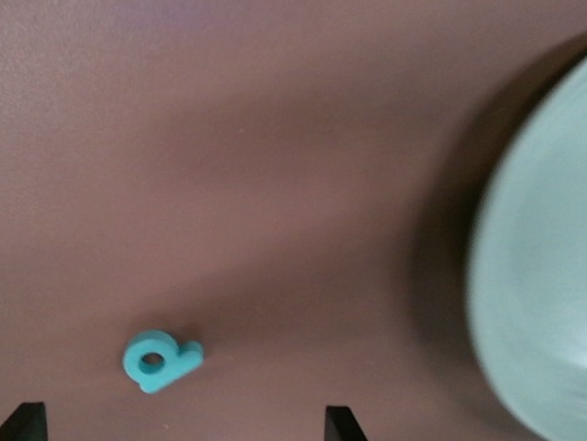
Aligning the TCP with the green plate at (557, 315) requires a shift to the right.
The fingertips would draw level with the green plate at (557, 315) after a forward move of 4.8cm.
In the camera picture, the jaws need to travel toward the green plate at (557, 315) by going up.
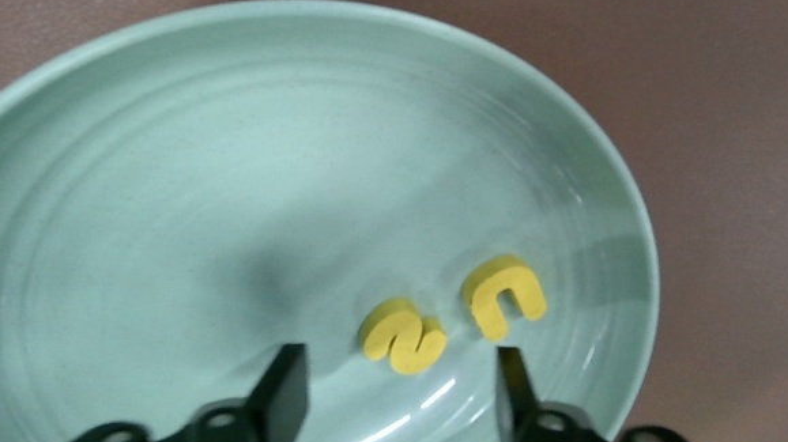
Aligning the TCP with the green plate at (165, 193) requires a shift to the left.
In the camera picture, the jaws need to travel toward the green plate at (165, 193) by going up.
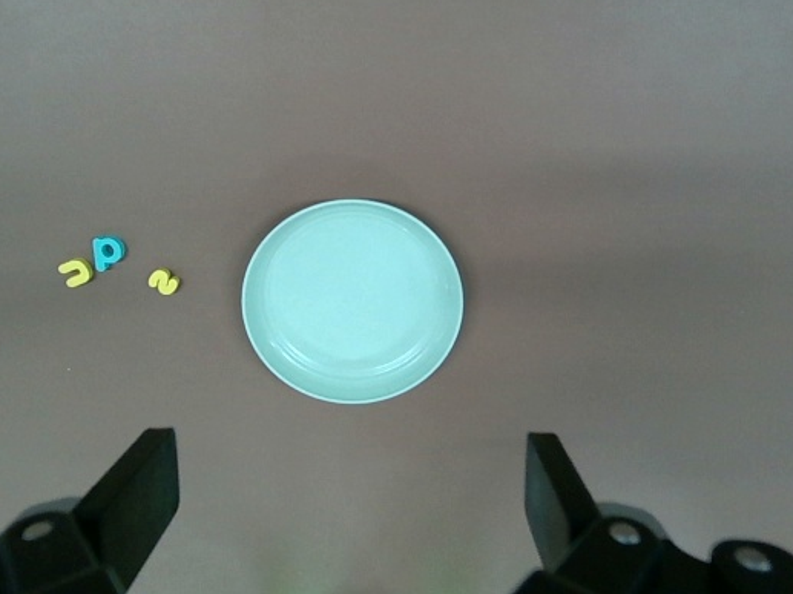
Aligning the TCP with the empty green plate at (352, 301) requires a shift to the left.
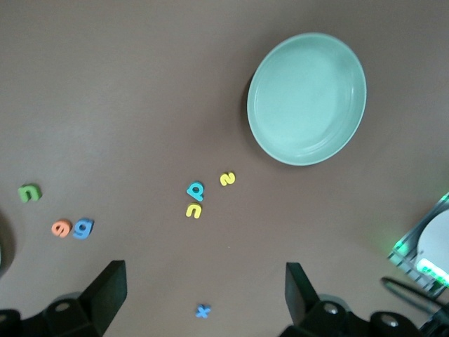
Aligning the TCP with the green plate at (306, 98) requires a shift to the right.
